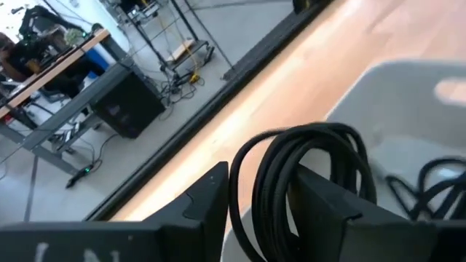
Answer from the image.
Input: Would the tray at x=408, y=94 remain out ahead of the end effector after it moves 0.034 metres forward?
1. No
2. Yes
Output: 2. Yes
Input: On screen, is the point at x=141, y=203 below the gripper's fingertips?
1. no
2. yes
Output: 2. yes
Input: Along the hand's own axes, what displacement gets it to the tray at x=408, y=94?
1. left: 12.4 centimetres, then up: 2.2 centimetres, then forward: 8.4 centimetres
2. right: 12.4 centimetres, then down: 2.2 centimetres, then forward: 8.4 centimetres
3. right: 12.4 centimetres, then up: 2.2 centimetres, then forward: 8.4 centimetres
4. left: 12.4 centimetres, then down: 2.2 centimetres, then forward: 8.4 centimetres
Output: 3. right: 12.4 centimetres, then up: 2.2 centimetres, then forward: 8.4 centimetres
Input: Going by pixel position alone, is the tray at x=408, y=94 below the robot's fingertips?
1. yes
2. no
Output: 2. no
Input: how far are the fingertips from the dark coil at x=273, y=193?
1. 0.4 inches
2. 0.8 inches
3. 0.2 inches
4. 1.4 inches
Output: 2. 0.8 inches
